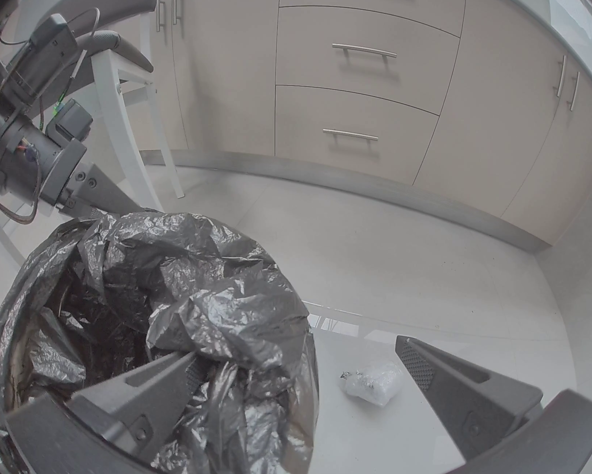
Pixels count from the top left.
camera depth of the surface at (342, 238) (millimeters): 497
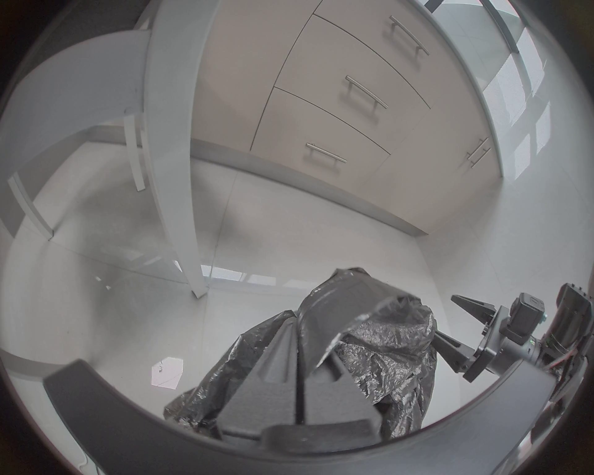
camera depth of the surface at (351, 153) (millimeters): 500
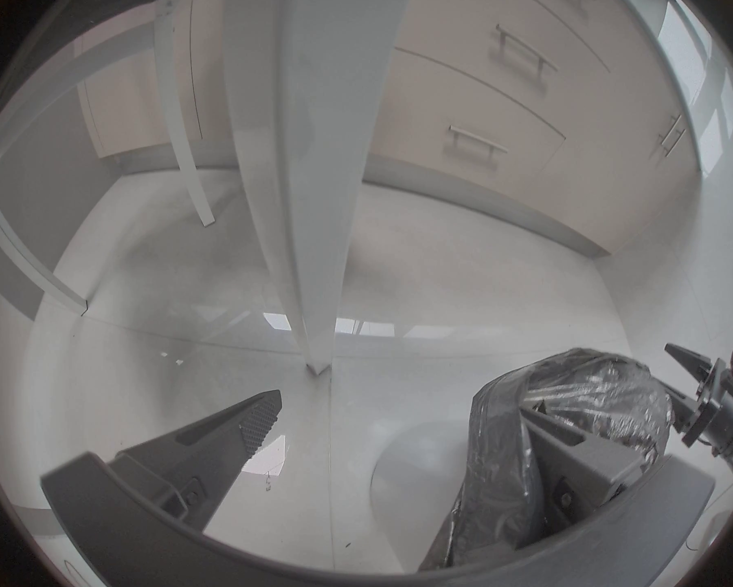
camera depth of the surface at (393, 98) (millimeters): 312
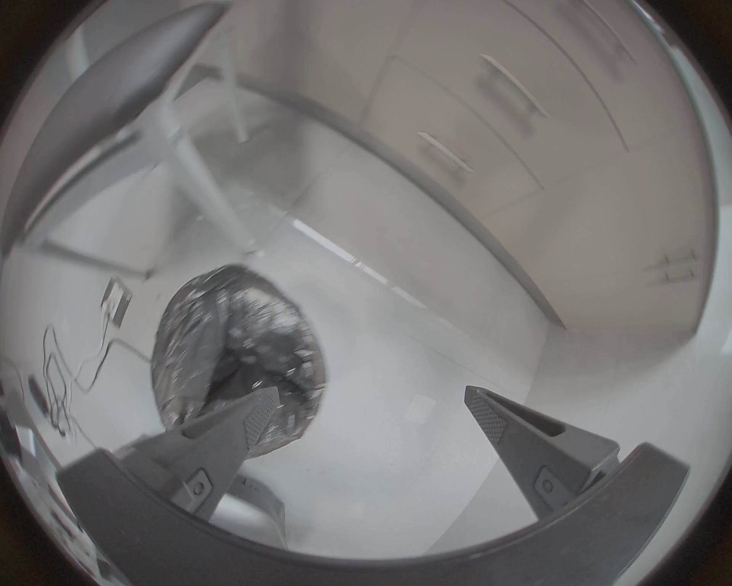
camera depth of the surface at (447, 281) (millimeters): 623
